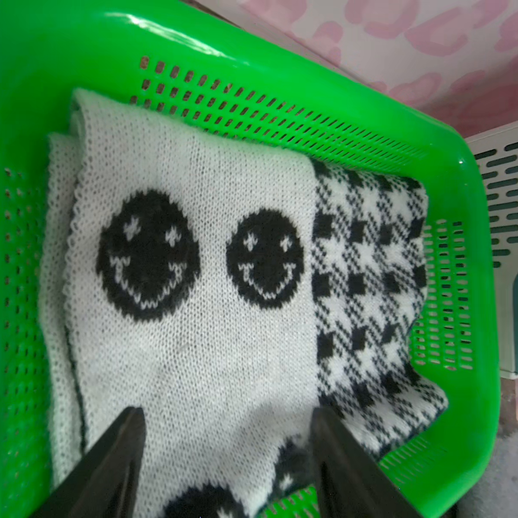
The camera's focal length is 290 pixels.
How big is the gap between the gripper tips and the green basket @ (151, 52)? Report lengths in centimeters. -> 13.9
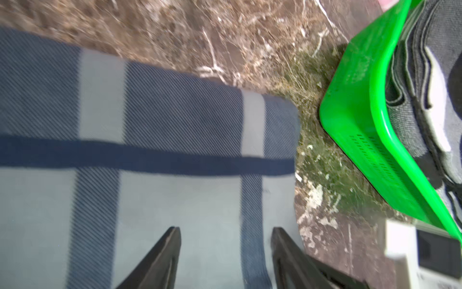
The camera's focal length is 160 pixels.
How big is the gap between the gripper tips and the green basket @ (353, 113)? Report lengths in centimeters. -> 21.4
